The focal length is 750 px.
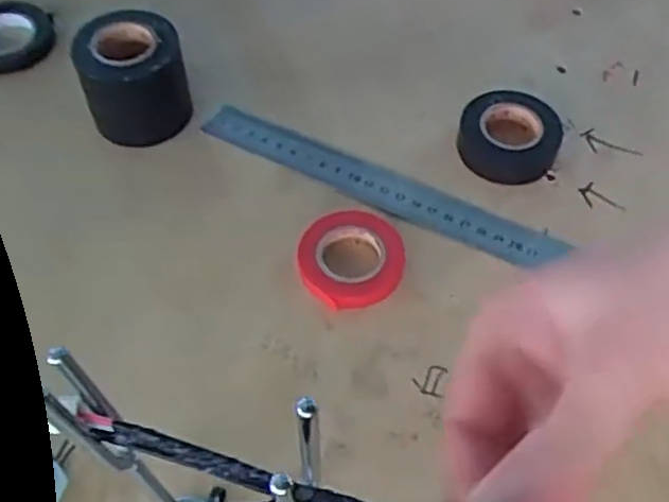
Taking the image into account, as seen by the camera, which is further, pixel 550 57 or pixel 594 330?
pixel 550 57

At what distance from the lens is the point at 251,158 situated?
454mm

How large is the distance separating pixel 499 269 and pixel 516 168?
0.232ft

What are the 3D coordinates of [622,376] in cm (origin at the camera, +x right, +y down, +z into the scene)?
(7.2, 3.1, 18.6)

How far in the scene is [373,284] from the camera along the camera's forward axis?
0.39 metres

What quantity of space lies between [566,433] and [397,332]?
0.20 m

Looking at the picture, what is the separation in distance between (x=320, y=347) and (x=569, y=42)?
28.7 centimetres

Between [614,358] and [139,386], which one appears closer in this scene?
[614,358]

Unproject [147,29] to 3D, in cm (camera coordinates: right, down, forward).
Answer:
(-10.9, -12.9, 44.0)

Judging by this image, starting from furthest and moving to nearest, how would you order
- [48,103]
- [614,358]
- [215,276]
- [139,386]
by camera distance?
[48,103] > [215,276] > [139,386] > [614,358]

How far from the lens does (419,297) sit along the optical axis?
1.293ft

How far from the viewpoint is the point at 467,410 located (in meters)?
0.22

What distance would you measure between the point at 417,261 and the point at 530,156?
0.10m

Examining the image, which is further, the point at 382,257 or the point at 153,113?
the point at 153,113

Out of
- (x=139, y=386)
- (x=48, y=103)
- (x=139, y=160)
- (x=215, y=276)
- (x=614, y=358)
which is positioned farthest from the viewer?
(x=48, y=103)

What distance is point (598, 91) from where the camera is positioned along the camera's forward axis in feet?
1.59

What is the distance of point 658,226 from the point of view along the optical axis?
199 mm

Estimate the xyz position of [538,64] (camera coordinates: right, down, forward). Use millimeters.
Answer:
(135, -124, 497)

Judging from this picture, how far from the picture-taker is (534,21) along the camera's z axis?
0.53 metres

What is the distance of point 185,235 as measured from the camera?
0.43 metres

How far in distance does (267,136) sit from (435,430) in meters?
0.21

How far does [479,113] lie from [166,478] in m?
0.27

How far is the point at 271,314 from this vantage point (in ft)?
1.29
